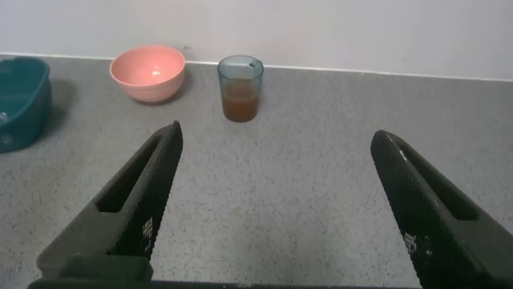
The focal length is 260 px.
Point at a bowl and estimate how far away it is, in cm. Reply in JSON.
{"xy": [148, 72], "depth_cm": 57.6}
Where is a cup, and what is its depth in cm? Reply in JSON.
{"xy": [240, 88], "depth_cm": 46.1}
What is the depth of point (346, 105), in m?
0.58
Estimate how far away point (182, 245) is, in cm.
36.7
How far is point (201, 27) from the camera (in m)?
0.60
